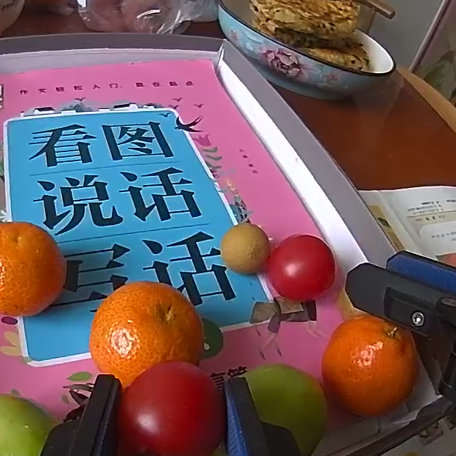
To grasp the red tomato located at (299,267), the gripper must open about 33 mm.
